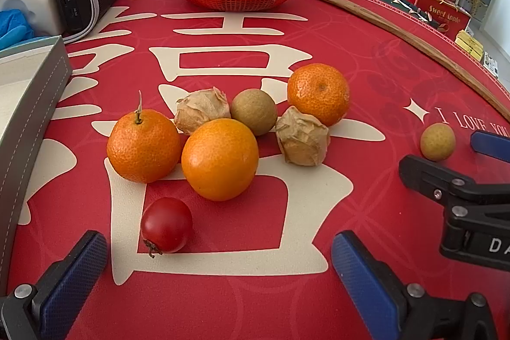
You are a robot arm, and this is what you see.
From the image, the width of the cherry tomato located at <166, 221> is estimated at 2.1 cm.
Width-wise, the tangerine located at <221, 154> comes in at 3.5 cm.
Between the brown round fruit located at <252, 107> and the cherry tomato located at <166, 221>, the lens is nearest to the cherry tomato.
